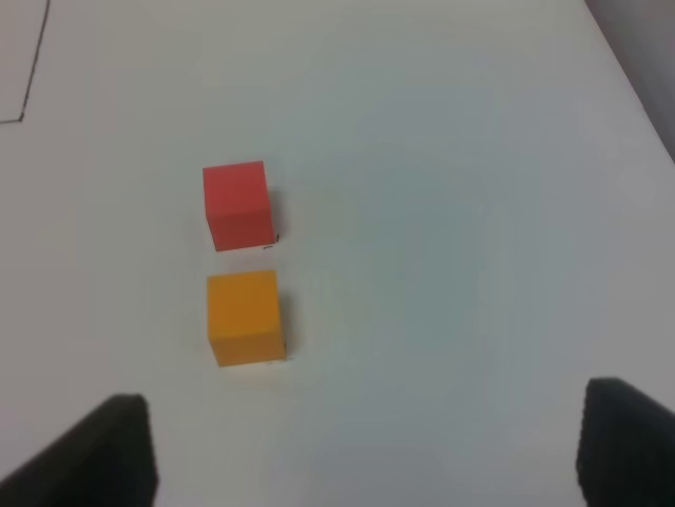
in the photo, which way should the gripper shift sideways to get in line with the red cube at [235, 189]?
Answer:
Left.
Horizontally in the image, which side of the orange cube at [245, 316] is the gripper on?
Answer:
Right.
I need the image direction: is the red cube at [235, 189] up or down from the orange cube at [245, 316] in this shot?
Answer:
Up.
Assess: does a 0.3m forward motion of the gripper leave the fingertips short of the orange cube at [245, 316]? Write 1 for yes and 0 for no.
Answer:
0
